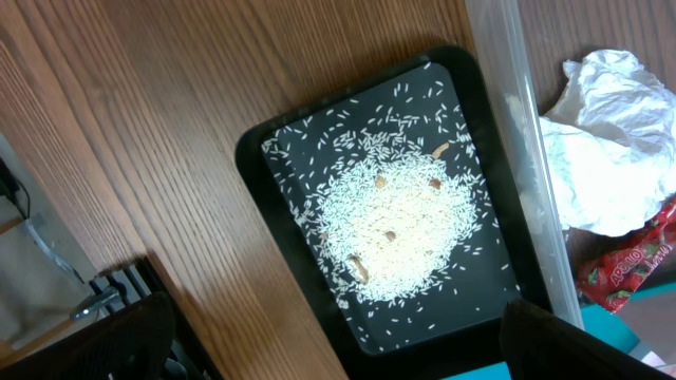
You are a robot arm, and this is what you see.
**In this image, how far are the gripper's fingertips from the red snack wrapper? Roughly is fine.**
Approximately 29 cm

